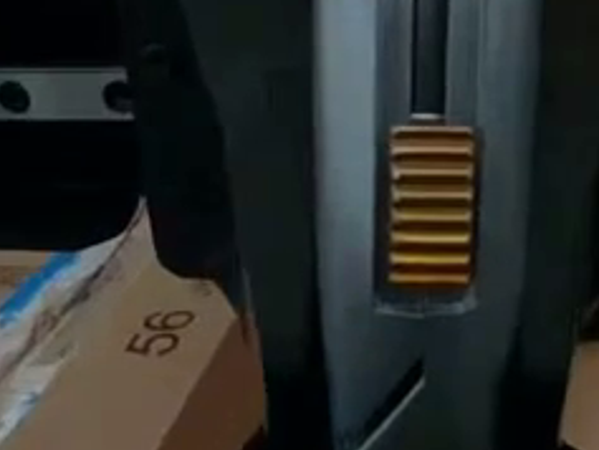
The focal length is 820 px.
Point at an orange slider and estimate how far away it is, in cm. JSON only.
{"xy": [430, 211], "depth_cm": 7.2}
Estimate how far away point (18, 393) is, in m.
0.363
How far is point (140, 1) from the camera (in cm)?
12.4
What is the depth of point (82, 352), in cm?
38.4
